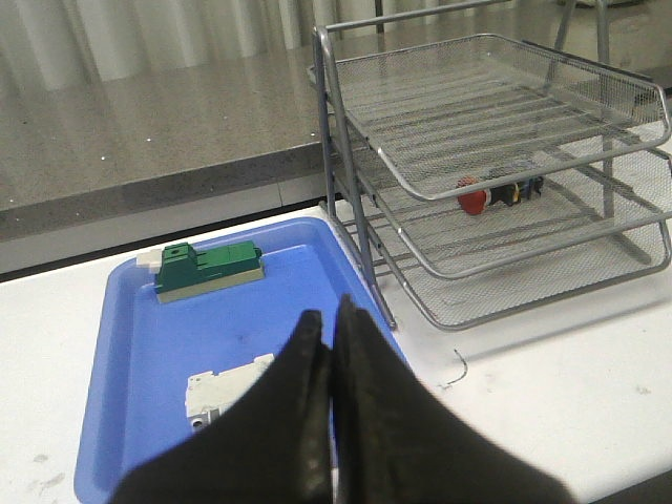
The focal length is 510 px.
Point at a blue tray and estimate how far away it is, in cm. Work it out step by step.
Location: (154, 343)
Edge pixels: (88, 395), (349, 265)
Size in pixels = √((349 − 88)² + (395 − 265)²) = 292 px
True size ≈ 27.2 cm
Distance from the camera = focal length × true size ÷ size in pixels = 510 × 27.2 ÷ 292 = 47.5 cm
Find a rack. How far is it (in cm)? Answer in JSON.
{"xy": [439, 123], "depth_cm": 54.4}
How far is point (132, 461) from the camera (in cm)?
40.8
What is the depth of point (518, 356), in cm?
45.3
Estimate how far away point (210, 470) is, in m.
0.061
